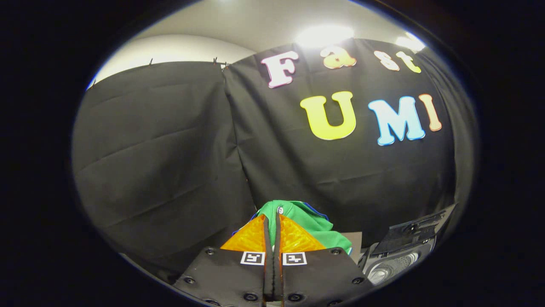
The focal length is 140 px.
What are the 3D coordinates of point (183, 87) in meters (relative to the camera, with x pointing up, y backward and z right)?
(0.521, -0.619, -0.583)

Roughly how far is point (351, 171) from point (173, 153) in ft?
3.308

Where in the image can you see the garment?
(313, 224)

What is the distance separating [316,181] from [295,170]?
155 mm

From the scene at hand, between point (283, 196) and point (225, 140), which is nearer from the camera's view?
point (225, 140)

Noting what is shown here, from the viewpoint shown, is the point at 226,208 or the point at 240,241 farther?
the point at 226,208

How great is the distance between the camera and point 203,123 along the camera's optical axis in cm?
72.9

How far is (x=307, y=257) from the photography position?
0.197 feet

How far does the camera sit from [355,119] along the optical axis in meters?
0.689

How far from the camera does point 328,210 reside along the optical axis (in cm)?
83.6

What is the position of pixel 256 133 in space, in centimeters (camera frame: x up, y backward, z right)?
(19.1, -86.4, -12.0)

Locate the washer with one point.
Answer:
[397, 260]

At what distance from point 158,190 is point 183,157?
9.93 inches

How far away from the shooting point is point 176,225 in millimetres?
538

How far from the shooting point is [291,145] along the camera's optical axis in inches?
32.89

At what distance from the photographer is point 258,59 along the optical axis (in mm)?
777

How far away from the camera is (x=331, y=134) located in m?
0.759

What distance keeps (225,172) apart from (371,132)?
92.2 centimetres

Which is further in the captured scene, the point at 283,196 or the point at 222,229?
the point at 283,196
